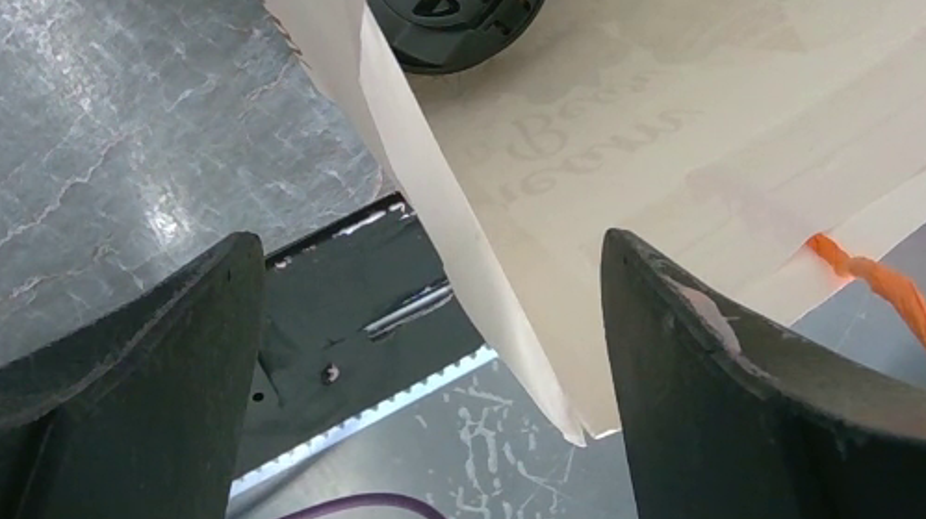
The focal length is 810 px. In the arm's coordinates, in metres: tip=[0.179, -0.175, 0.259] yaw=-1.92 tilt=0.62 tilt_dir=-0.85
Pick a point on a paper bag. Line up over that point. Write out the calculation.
Paper bag: pixel (772, 76)
Spot straight below the gripper: (254, 11)
Gap right in the image: about 0.119 m
Gap up in the image: about 0.009 m (measured parallel to the ground, though from here the point appears below the landing spot)
Image right, in the arm's axes = (cos(yaw), sin(yaw)) = (cos(-1.92), sin(-1.92)) = (-0.342, -0.940)
Image up, in the arm's axes = (-sin(yaw), cos(yaw)) = (0.940, -0.342)
Move = gap right * image right + gap up * image up = 0.119 * (-0.342, -0.940) + 0.009 * (0.940, -0.342) = (-0.032, -0.115) m
Target = tip + move = (0.179, -0.175) + (-0.032, -0.115) = (0.147, -0.290) m
Distance to move = sqrt((-0.032)^2 + (-0.115)^2) = 0.119 m
Lined up before moving (within 0.02 m)? 0.119 >= 0.02, so no
